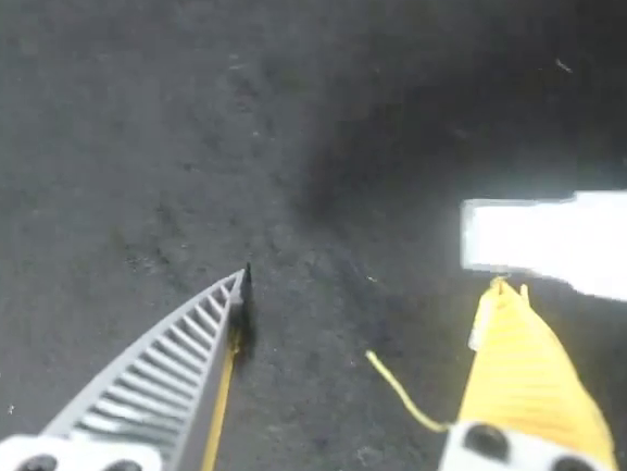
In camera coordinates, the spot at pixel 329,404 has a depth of 0.170 meters.
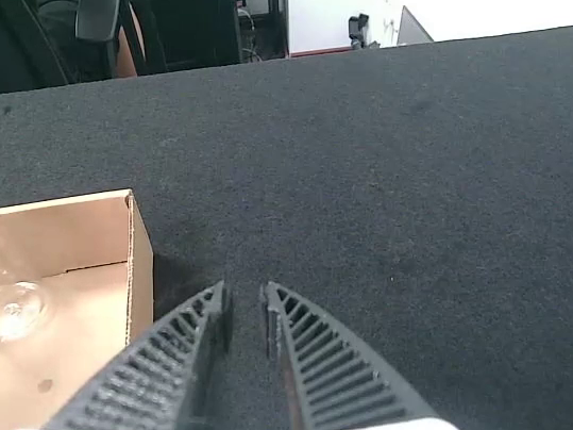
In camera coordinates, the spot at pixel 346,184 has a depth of 0.300 meters.
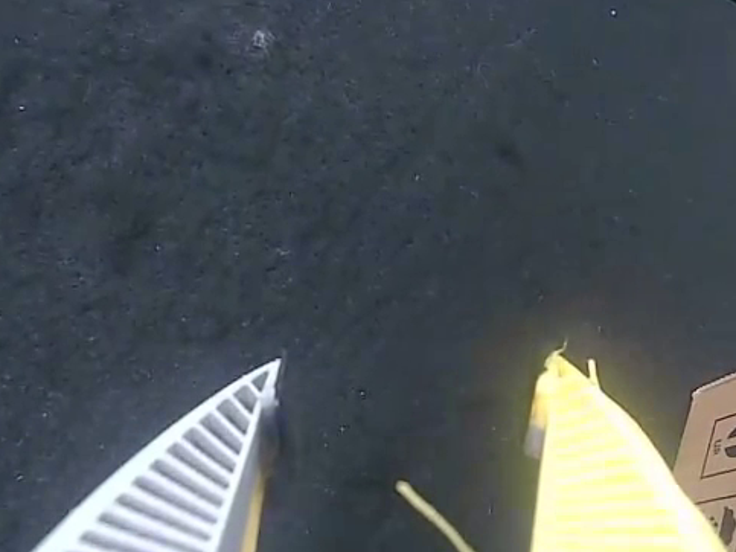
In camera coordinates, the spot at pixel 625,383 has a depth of 0.250 meters.
